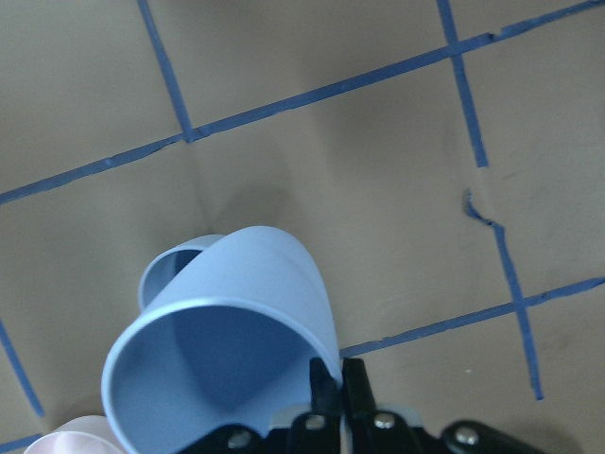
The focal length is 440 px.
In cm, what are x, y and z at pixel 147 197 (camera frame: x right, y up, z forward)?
(-14.7, 2.5, 39.9)

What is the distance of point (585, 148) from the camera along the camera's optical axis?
38.0 centimetres

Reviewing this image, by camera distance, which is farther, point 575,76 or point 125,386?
point 575,76

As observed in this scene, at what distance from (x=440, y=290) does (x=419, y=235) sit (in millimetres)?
57

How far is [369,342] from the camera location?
41.7cm

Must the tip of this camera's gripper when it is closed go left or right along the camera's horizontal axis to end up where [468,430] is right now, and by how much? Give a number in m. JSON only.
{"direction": "right", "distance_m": 0.028}

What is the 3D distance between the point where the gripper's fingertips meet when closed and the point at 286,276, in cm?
4.5

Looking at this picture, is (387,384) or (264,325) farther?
(387,384)

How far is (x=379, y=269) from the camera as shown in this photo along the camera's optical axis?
0.404 m

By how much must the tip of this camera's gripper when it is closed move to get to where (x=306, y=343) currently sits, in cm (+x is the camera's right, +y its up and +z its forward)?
(-1.1, 0.4, 4.4)

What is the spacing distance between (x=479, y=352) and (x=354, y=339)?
0.394 ft

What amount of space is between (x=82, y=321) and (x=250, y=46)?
0.302 meters

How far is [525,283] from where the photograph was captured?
402mm

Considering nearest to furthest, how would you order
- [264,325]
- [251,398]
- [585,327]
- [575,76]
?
[251,398] < [264,325] < [575,76] < [585,327]

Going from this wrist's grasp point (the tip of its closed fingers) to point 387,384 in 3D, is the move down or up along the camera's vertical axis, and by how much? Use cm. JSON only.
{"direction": "down", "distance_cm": 9.6}

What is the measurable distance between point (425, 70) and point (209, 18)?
0.623 feet

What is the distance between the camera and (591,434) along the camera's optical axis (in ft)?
1.395

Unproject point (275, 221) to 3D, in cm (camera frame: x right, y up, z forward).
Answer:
(-3.0, 0.2, 39.9)

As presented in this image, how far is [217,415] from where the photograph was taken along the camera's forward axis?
0.586 ft

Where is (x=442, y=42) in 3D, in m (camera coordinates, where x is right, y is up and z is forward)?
(0.114, 0.154, 0.369)

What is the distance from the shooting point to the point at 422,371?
1.377 feet

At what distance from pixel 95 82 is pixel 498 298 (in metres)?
0.412

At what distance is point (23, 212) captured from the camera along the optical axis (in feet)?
1.330

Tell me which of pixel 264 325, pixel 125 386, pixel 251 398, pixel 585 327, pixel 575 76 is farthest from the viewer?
pixel 585 327

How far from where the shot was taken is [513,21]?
14.35 inches

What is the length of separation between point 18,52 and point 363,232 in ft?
1.129

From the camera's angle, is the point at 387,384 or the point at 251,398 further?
the point at 387,384
